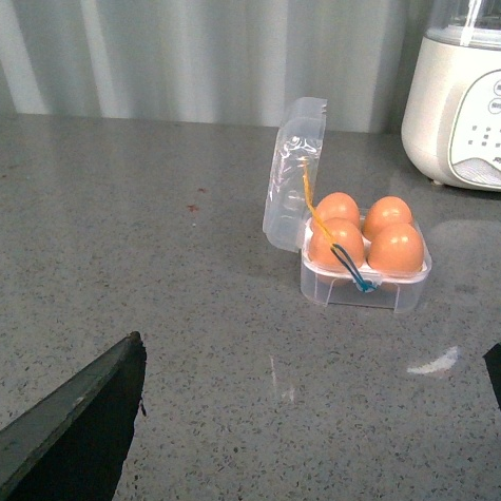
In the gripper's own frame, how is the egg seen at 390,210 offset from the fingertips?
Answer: The gripper should go 8.4 cm to the right, 7.0 cm down and 24.5 cm forward.
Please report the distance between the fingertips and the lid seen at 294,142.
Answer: It's 23.9 cm.
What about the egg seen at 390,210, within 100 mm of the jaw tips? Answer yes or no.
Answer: no
